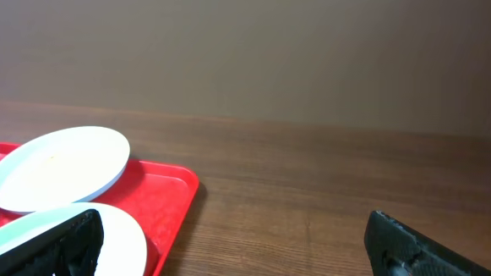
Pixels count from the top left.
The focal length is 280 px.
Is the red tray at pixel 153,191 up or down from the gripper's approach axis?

down

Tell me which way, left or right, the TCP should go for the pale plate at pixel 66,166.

left

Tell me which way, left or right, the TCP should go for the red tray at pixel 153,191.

left

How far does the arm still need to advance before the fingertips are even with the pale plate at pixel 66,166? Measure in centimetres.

28.2

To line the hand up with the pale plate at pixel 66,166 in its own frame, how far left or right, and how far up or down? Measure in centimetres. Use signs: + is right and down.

[-26.2, 16.6]

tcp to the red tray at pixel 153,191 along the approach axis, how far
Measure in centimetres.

23.9

